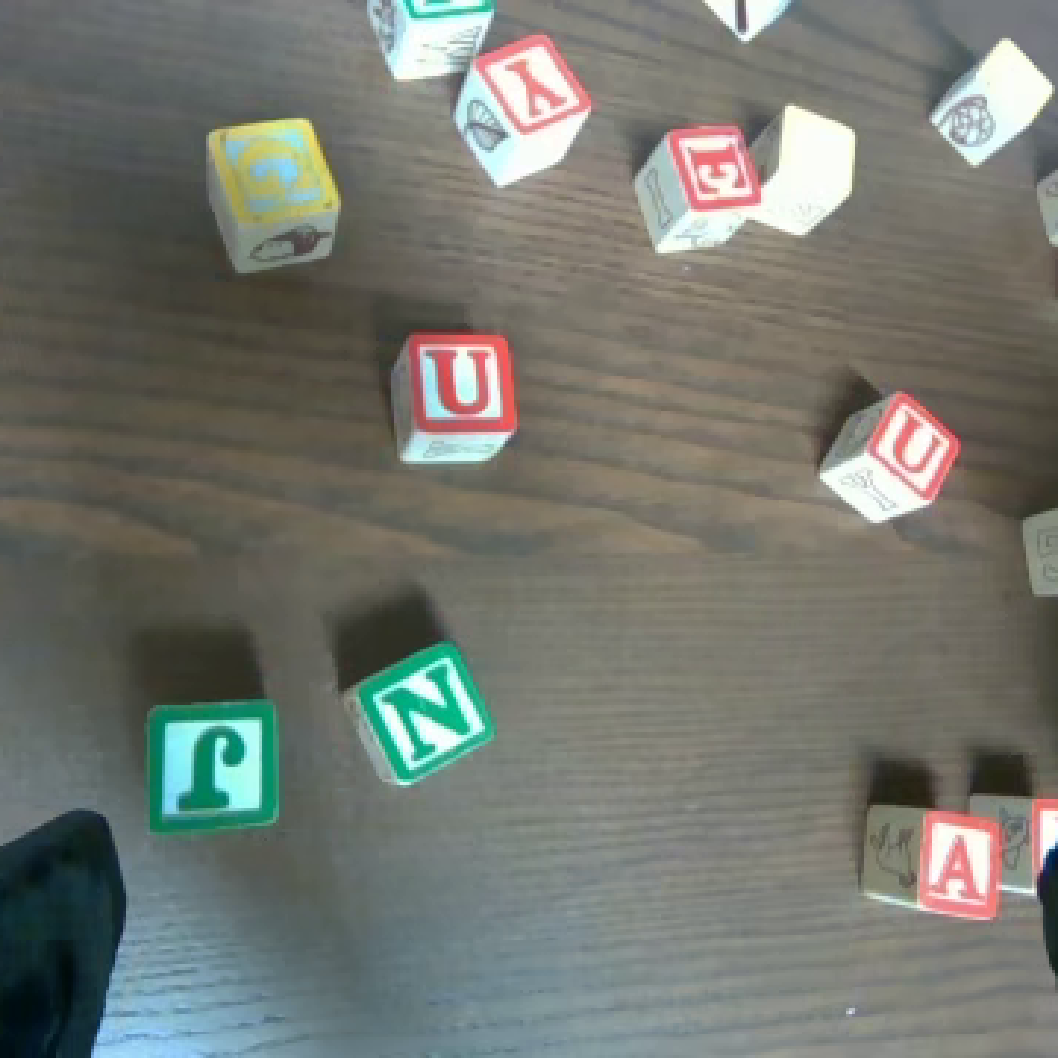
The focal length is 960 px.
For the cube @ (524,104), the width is 4.2 cm.
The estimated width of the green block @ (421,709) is 3.2 cm.
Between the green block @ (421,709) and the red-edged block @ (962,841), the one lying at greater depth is the red-edged block.
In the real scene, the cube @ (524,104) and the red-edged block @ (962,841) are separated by 27.2 cm, point to point.
